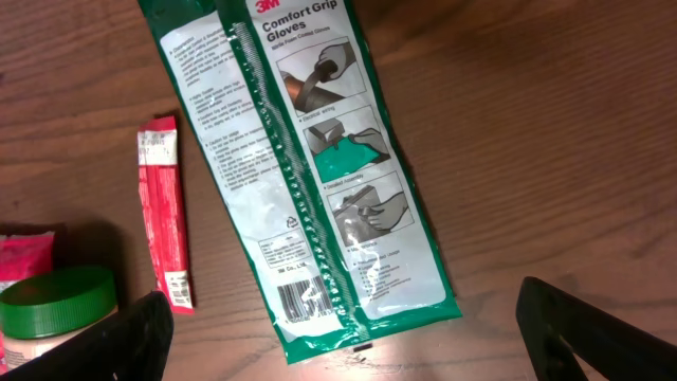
jaws-to-red snack bag at (159, 137) translation: left 0.127 metres, then up 0.003 metres, then forward 0.166 metres
end effector lateral offset to the barcode at (304, 296): left 0.024 metres
the green glove pack at (267, 59) height off gripper centerline, wrist view: up 0.055 metres
the green glove pack at (267, 59) offset from gripper (L/R): left 0.046 metres
L/R of the green lid at (53, 303) w.r.t. gripper: left
